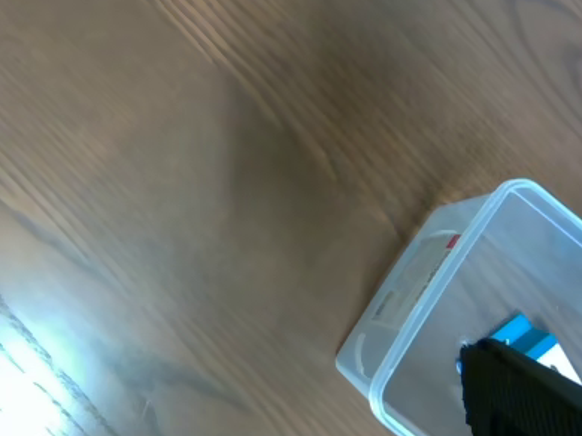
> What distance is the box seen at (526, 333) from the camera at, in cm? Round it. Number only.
40
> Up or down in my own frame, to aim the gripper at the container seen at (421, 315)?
down
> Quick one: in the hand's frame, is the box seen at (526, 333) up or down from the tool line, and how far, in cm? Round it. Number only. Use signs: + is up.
-21
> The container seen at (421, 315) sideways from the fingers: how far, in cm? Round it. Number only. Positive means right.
12
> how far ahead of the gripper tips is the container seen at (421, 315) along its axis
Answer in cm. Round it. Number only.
16
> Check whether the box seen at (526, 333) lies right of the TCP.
yes
